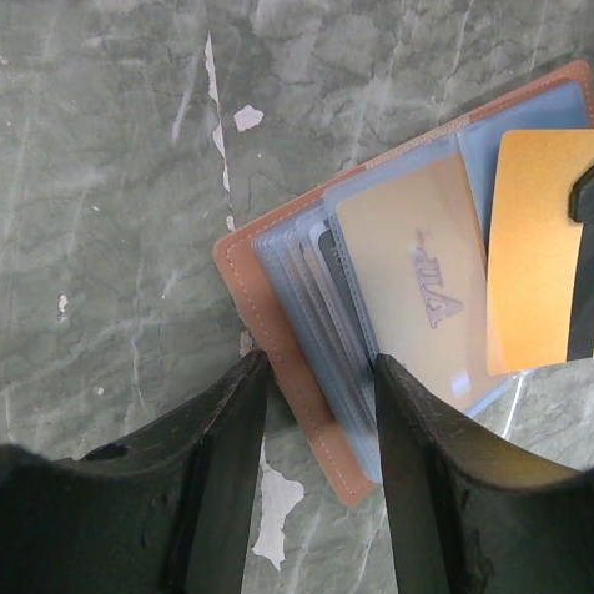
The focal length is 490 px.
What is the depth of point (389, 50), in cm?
15.8
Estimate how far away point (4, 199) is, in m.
0.12
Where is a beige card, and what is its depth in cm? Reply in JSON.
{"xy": [409, 230], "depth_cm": 15.2}
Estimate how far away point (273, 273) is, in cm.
14.0
